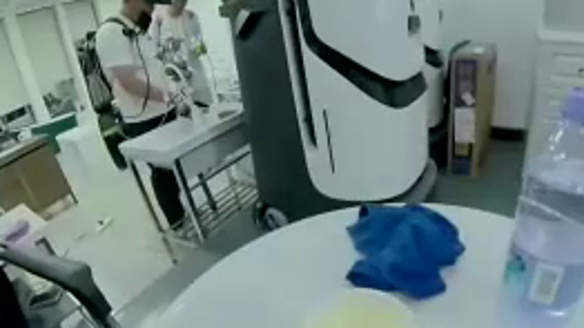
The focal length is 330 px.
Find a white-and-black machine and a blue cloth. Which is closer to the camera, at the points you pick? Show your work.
White-and-black machine: at (328, 43), depth ≈ 99.0 cm
Blue cloth: at (406, 242), depth ≈ 30.6 cm
Depths: 30.6 < 99.0
Answer: blue cloth
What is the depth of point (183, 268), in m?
1.44
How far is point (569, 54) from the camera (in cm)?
120.1
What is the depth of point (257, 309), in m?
0.32
